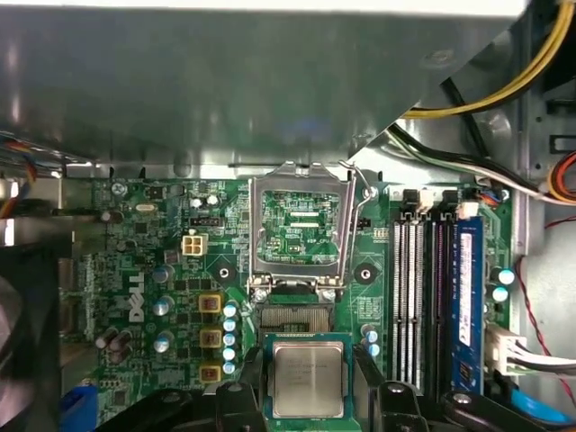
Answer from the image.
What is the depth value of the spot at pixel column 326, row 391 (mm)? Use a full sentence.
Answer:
From the lens, the spot at pixel column 326, row 391 is about 146 millimeters away.
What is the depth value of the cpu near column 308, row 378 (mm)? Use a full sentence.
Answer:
From the lens, the cpu near column 308, row 378 is about 146 millimeters away.
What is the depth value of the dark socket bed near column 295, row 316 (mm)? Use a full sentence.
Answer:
From the lens, the dark socket bed near column 295, row 316 is about 187 millimeters away.
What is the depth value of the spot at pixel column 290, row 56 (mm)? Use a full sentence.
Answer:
From the lens, the spot at pixel column 290, row 56 is about 62 millimeters away.
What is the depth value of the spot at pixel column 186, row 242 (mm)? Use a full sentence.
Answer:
From the lens, the spot at pixel column 186, row 242 is about 180 millimeters away.
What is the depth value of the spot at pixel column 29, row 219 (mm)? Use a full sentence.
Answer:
From the lens, the spot at pixel column 29, row 219 is about 155 millimeters away.
